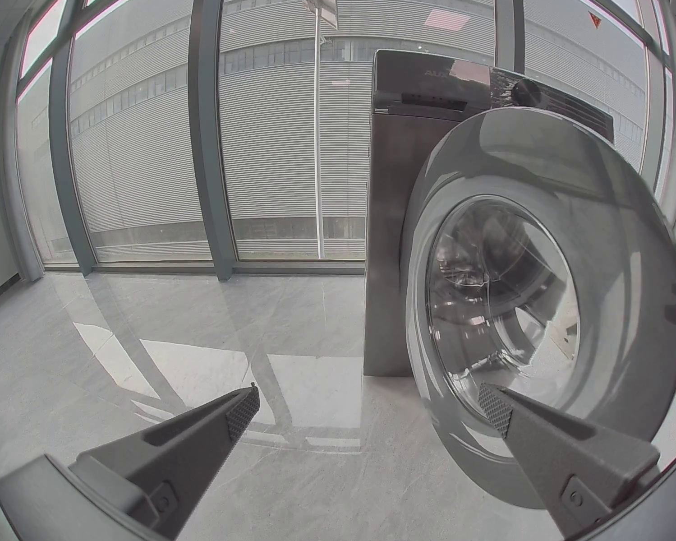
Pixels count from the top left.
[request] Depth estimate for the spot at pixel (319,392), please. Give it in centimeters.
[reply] 67.6 centimeters
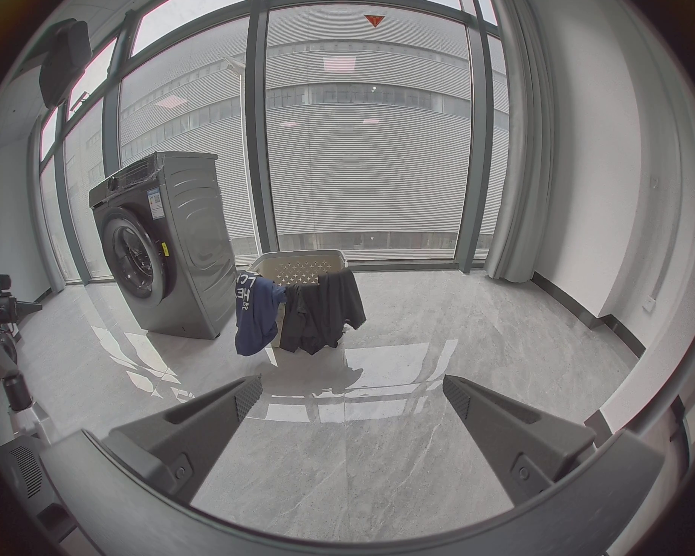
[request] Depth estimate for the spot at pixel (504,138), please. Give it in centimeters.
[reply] 101.1 centimeters
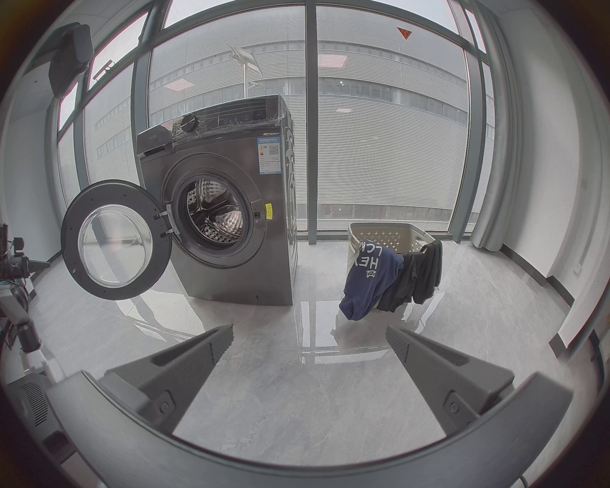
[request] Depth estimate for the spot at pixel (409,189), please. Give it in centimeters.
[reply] 126.1 centimeters
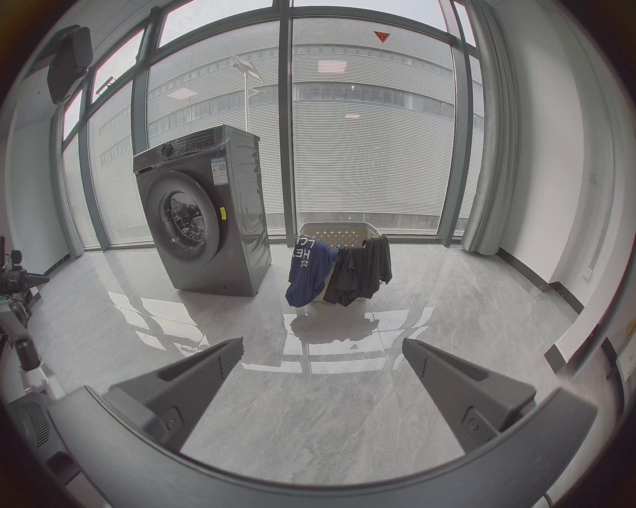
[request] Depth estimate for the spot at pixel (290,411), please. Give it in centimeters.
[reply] 42.6 centimeters
